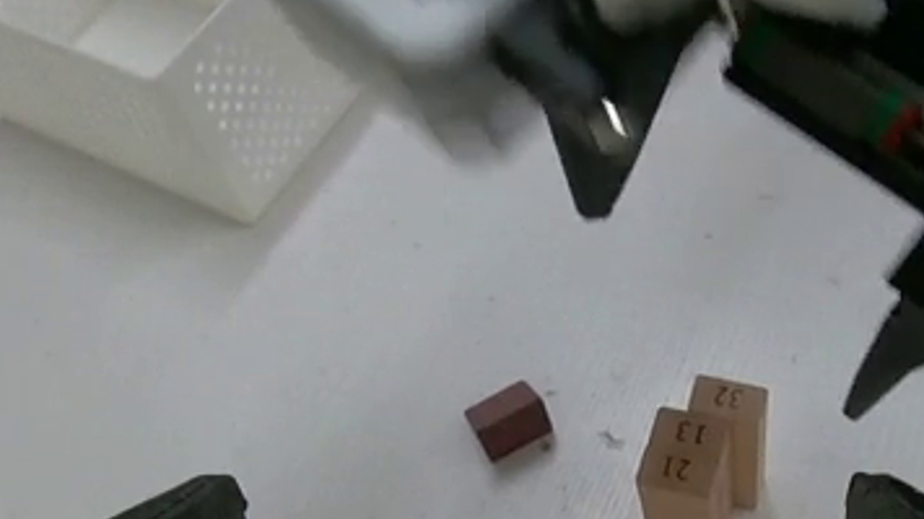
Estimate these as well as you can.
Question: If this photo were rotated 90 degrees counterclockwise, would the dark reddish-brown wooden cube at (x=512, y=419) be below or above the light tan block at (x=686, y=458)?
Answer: Below.

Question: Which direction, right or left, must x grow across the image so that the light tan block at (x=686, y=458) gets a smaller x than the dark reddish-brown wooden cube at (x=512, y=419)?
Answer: Left.

